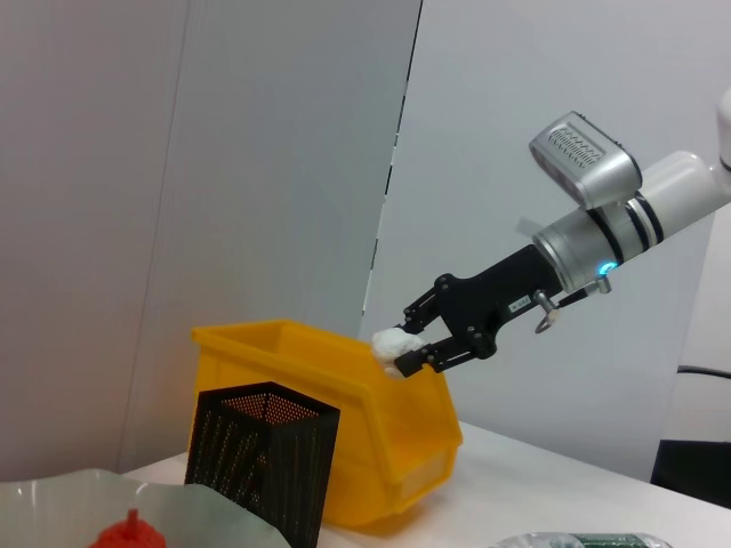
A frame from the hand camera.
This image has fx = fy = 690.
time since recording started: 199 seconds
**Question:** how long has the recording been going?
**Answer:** 199 seconds

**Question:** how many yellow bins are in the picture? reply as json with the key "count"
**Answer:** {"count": 1}

**Question:** Distance between the spot at pixel x=395, y=347 and the spot at pixel x=314, y=79 please
Give it in cm. Just the number.
**Answer:** 33.2

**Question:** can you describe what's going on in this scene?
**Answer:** a silver and white robot arm with a black gripper is holding something white and crumpled-looking near a yellow bin. a black mesh holder stands in front of the bin on a white table, with a pale rounded shape and something red in the near left corner. plain light grey panels fill the background.

**Question:** What's the distance to the spot at pixel x=150, y=74 from the camera position, in cm? Just the number.
**Answer:** 56.4

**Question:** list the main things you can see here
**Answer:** robot arm, white object, yellow bin, black mesh holder, red object, clear and green item, white table

